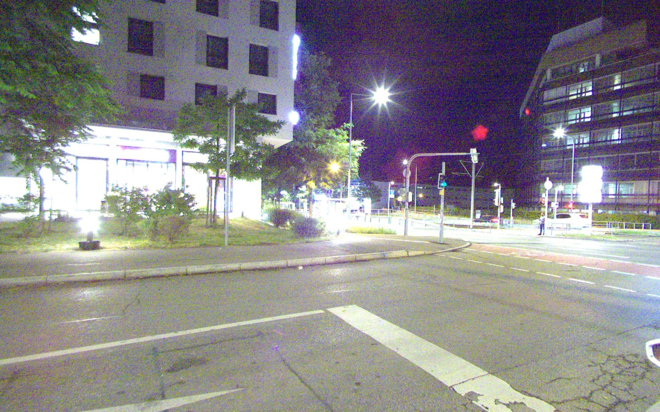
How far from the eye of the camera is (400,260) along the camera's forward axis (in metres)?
9.17

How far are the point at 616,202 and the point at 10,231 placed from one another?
64.5m

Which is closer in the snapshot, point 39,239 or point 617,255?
point 39,239

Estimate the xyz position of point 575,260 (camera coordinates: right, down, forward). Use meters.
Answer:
(7.34, 1.56, 10.15)

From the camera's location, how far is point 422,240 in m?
14.0

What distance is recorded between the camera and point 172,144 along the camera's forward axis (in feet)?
63.6

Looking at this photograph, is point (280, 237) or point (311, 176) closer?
point (280, 237)

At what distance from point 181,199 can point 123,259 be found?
14.2 ft

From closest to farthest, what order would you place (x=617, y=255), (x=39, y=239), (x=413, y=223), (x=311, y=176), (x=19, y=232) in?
(x=39, y=239), (x=19, y=232), (x=617, y=255), (x=311, y=176), (x=413, y=223)

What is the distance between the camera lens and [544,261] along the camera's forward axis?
9633mm

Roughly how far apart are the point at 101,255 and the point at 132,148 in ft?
43.9

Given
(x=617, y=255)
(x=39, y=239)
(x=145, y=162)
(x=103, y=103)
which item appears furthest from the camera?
(x=145, y=162)

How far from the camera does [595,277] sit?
7.49 m

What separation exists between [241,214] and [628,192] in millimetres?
56137

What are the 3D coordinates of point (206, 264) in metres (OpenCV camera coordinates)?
(-2.54, 1.16, 7.05)

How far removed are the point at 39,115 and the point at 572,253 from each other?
16.7m

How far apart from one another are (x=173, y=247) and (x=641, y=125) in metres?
63.9

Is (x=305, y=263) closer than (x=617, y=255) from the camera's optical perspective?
Yes

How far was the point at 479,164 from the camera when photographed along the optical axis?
39.1m

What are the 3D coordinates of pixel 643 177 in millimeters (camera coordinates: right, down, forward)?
(43033, -3764, 46775)

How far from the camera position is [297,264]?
8.13m

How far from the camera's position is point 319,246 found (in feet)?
32.9

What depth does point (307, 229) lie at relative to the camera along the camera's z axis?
1228cm
